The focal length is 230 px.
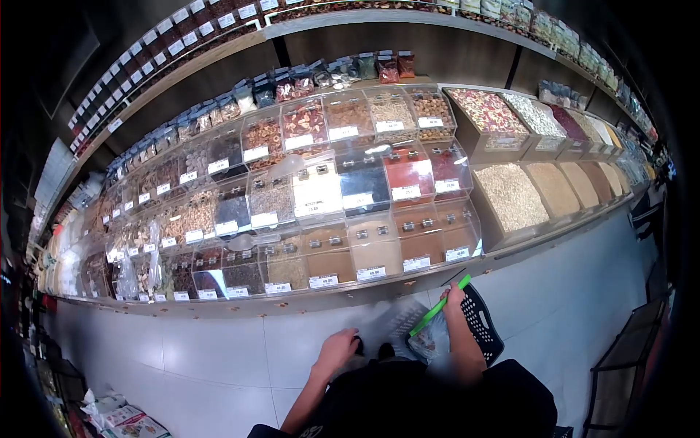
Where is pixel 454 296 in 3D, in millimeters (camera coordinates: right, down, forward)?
(354, 199, 597)

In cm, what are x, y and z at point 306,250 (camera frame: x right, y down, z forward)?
(-12.1, 7.2, 83.2)

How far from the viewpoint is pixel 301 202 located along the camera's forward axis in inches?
30.77

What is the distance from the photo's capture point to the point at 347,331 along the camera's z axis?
1.687ft

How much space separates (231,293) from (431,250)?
796mm

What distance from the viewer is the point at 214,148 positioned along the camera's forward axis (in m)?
0.84

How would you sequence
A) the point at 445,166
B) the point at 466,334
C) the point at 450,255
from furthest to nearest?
the point at 445,166 → the point at 450,255 → the point at 466,334

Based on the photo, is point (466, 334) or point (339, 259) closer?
point (466, 334)

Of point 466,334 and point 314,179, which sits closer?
point 466,334

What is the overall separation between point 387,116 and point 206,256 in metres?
0.97

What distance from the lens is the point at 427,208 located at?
31.39 inches

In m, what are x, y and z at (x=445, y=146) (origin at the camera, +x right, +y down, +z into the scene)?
(0.454, -0.359, 0.826)

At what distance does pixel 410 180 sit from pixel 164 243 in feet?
3.53

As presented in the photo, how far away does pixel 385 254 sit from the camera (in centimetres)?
78.2

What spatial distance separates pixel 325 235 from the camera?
33.03 inches

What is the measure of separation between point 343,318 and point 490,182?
3.810 ft

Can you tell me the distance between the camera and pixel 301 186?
31.31 inches

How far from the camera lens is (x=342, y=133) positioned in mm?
750

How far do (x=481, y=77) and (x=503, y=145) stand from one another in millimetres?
497

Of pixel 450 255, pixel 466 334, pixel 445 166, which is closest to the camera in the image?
pixel 466 334

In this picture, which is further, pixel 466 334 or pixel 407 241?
pixel 407 241

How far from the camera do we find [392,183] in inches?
29.30

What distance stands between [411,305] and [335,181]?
1.06 metres
